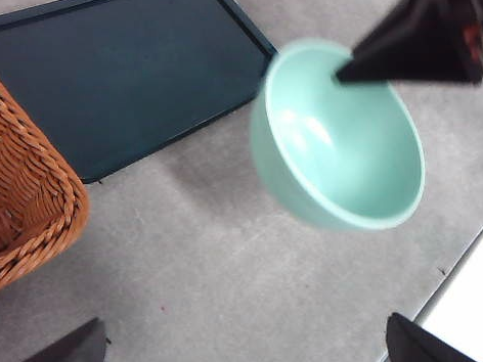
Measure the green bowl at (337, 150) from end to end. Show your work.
Actual size ≈ 12.9 cm
Edges: (337, 45), (337, 228)
Apparent size = 228 − 45 = 183 px
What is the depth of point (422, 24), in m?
0.289
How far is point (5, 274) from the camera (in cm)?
25.3
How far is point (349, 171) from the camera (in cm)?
36.5
